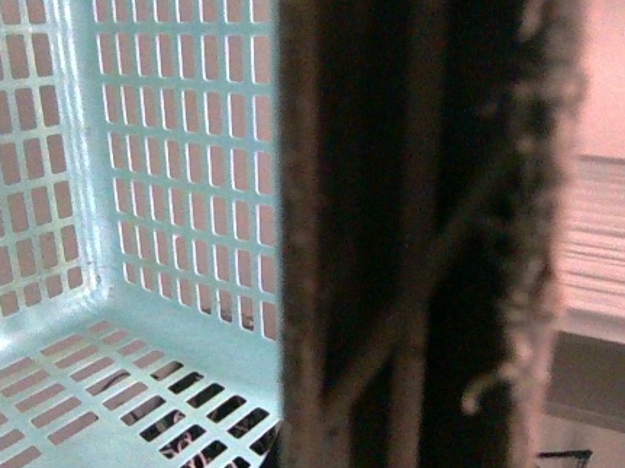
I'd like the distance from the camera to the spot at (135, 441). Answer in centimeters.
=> Roughly 27.0 cm.
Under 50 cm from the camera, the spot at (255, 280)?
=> Yes
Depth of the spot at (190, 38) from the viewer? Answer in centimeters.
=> Looks like 26.8 cm.
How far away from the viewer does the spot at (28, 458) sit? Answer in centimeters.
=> Close to 25.9 cm.
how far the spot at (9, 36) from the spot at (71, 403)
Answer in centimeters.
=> They're about 18.2 cm apart.
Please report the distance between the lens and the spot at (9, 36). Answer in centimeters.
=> I'd estimate 27.7 cm.
